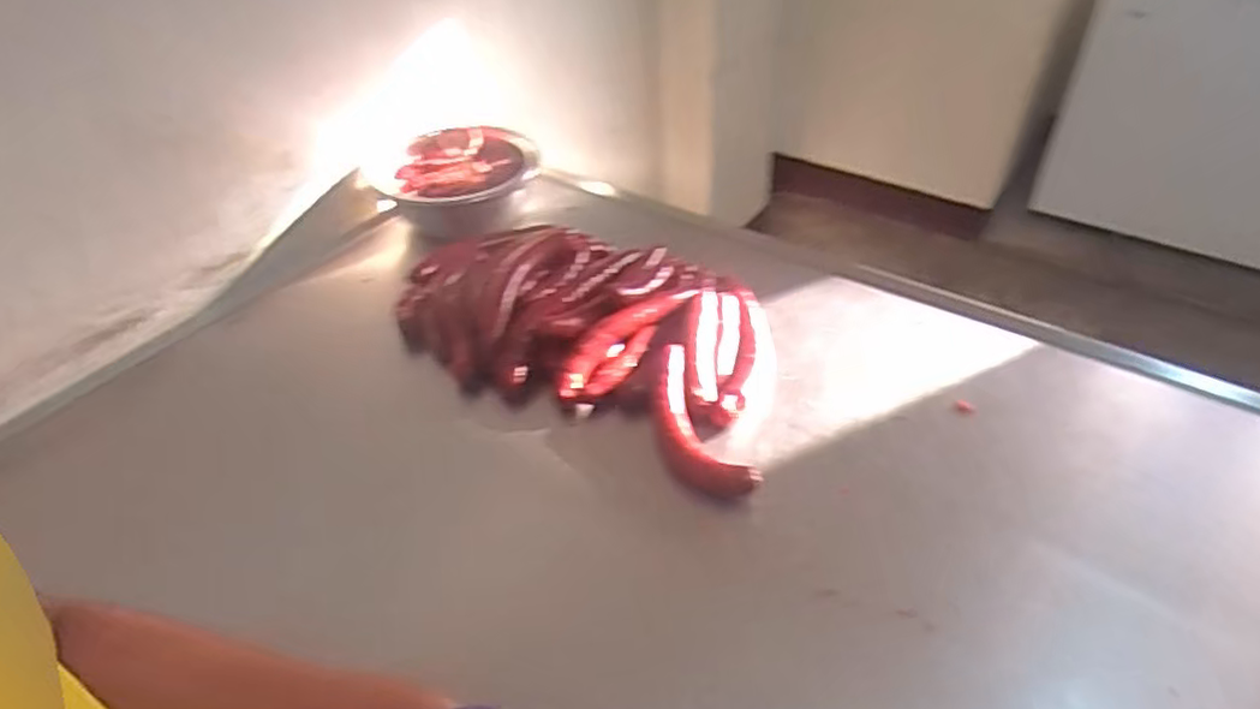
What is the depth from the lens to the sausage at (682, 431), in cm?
97.9
